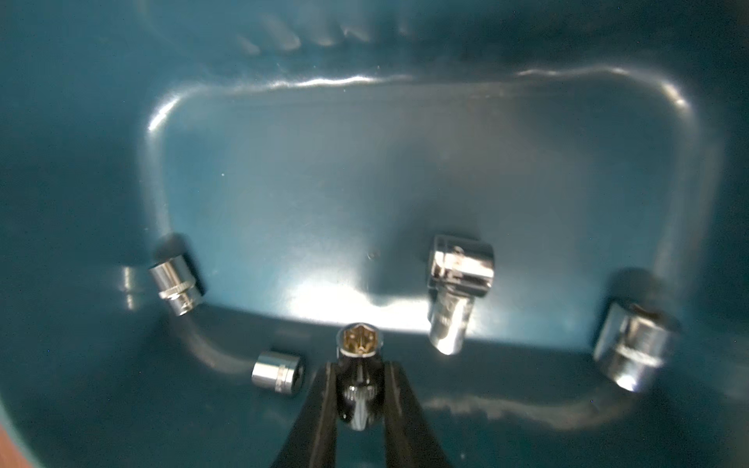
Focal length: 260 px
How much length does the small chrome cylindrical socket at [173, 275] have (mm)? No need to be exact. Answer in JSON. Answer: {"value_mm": 26}
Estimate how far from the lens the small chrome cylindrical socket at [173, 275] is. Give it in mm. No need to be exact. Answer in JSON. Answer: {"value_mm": 127}
